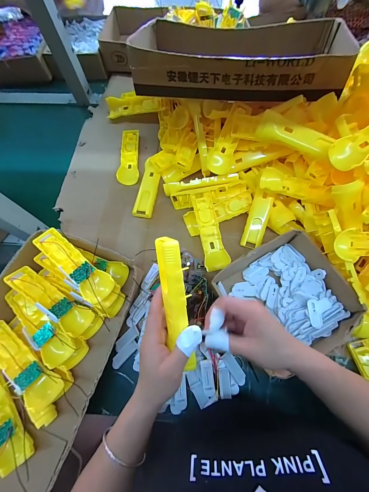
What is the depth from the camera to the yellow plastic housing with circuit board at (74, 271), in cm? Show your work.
Edge pixels: (37, 237), (107, 296)
Physical span across the line of sight ≈ 16.1 cm
Apparent span = √((107 − 37)² + (296 − 237)²) = 92 px
Focal length ≈ 220 px
Distance = focal length × physical span ÷ apparent span = 220 × 16.1 ÷ 92 = 38.5 cm
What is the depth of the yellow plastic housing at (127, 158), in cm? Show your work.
Edge pixels: (127, 130), (127, 185)
Physical span across the line of sight ≈ 14.0 cm
Apparent span = 185 − 130 = 55 px
Distance = focal length × physical span ÷ apparent span = 220 × 14.0 ÷ 55 = 56.0 cm
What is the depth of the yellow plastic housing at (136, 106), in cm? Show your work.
Edge pixels: (108, 108), (160, 107)
Physical span across the line of sight ≈ 14.0 cm
Apparent span = √((160 − 108)² + (108 − 107)²) = 52 px
Distance = focal length × physical span ÷ apparent span = 220 × 14.0 ÷ 52 = 59.2 cm
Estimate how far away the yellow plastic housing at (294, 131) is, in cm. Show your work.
Edge pixels: (259, 122), (329, 149)
Physical span across the line of sight ≈ 13.4 cm
Apparent span = √((329 − 259)² + (149 − 122)²) = 75 px
Distance = focal length × physical span ÷ apparent span = 220 × 13.4 ÷ 75 = 39.3 cm
